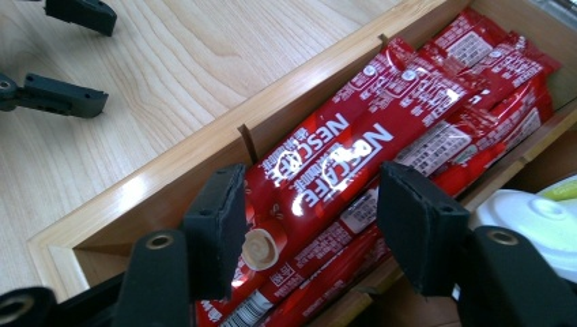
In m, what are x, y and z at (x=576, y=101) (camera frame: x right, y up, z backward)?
(0.121, 0.026, -0.124)

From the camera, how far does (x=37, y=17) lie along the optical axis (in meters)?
0.23

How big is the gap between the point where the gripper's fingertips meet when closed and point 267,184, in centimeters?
1.8

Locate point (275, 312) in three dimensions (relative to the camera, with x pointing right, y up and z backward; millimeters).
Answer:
(-5, -56, -111)

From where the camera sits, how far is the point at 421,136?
0.11 metres

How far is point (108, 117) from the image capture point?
0.20 m

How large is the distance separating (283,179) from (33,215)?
16.4 centimetres

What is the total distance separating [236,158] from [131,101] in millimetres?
130

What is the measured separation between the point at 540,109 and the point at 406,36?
6.9 centimetres

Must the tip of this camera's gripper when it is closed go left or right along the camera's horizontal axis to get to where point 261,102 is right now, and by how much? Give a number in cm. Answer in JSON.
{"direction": "left", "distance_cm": 1.9}

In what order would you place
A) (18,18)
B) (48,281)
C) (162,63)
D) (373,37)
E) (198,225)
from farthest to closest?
(18,18)
(162,63)
(373,37)
(48,281)
(198,225)

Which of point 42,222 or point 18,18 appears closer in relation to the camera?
point 42,222

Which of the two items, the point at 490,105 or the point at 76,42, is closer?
the point at 490,105

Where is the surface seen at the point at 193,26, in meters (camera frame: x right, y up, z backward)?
(-0.072, 0.105, -0.226)

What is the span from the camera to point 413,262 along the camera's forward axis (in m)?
0.07

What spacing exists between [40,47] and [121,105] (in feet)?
0.30

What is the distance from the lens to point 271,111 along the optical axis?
0.362 feet

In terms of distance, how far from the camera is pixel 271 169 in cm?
12.0

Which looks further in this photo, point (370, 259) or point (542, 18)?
point (542, 18)

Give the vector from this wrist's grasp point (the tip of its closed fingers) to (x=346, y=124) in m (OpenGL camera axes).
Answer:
(0.014, 0.022, -0.003)

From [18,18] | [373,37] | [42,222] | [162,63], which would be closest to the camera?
[373,37]

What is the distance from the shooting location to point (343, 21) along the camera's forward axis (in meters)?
0.22

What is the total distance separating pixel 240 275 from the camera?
0.11 m

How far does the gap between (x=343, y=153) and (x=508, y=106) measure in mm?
79

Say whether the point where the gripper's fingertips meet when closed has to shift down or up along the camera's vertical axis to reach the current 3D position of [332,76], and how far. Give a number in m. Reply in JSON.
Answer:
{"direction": "up", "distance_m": 0.041}

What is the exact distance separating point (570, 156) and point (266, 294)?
137 mm

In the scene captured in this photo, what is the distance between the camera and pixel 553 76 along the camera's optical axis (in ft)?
0.45
